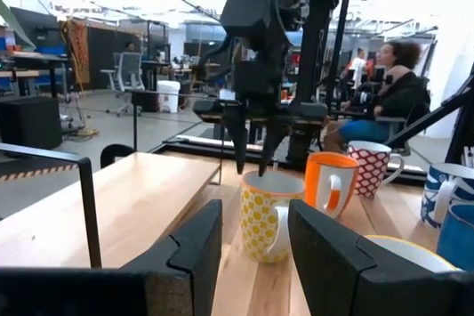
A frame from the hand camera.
- Fingers up or down in cam image for the yellow mug seen at (264, 216): down
- the yellow mug seen at (264, 216) lateral position vs fingertips: 1 inch to the right
- the yellow mug seen at (264, 216) along-axis offset from the jaw tips: 9 inches
